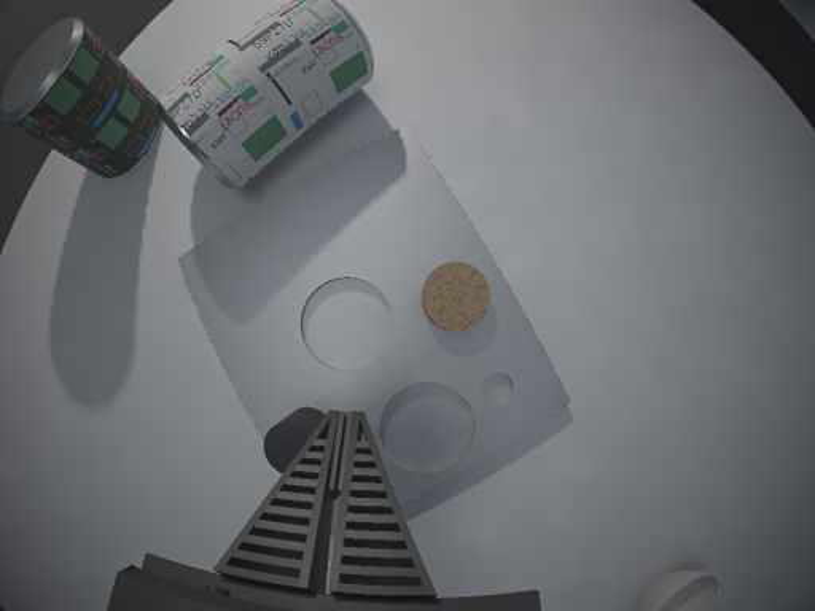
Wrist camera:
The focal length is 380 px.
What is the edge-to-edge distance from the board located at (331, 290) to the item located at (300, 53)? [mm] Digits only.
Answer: 13
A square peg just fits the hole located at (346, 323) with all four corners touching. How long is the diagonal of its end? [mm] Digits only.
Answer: 51
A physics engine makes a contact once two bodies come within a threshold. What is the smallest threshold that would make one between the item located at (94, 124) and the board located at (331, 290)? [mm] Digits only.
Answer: 91
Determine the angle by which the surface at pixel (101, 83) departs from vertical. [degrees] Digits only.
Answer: 0
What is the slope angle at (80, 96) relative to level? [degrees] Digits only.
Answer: 90
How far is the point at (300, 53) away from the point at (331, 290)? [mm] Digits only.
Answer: 128
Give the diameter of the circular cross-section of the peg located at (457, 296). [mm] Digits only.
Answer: 36
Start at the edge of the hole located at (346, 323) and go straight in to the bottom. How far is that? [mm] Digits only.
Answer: 5
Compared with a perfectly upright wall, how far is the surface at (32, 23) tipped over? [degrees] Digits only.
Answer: 0
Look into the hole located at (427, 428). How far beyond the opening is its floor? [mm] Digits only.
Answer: 6
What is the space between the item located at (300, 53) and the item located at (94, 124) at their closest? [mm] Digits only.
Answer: 37
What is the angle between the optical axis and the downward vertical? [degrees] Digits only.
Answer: 5
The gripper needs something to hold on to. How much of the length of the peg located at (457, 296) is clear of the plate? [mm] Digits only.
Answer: 9
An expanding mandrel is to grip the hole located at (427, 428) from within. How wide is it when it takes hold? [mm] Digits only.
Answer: 52
